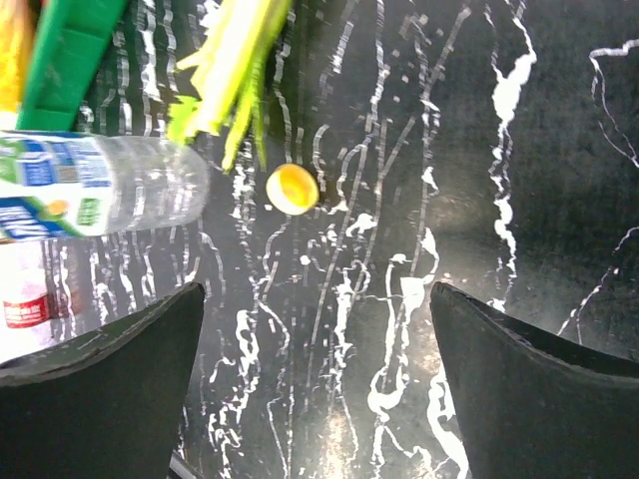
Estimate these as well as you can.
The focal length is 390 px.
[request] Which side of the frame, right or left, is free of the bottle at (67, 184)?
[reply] Right
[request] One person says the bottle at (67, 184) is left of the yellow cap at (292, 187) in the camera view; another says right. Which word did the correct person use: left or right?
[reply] Left
